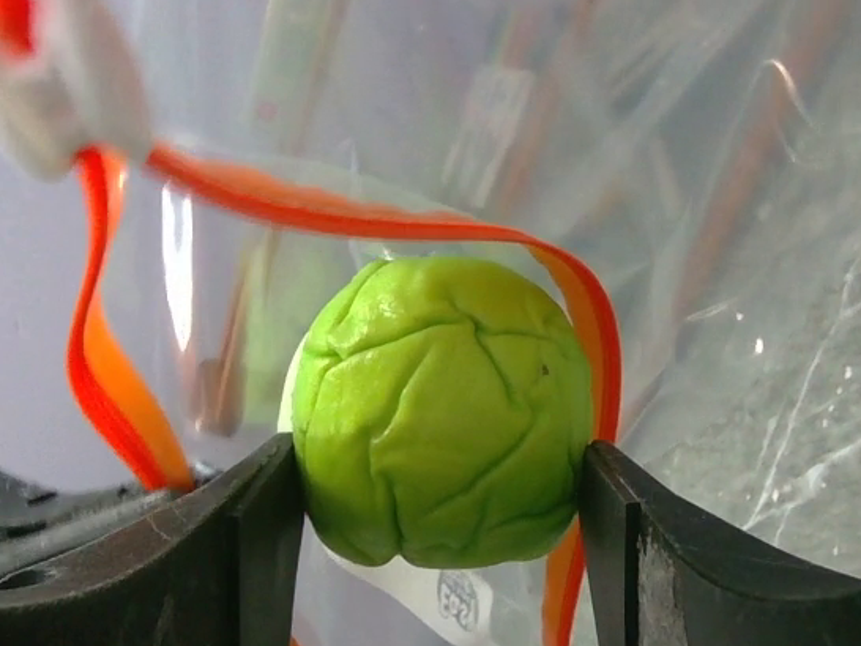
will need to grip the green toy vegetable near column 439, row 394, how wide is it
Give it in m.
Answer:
0.06
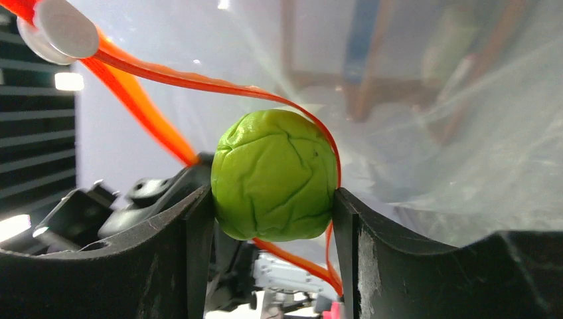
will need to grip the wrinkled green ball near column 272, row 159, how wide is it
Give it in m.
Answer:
0.06
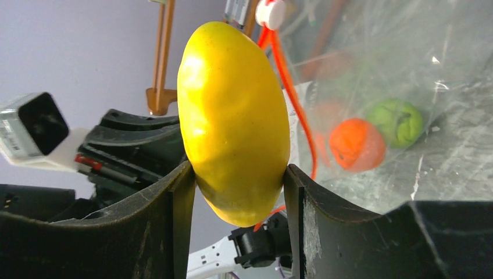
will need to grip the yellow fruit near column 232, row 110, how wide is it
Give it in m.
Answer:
0.05
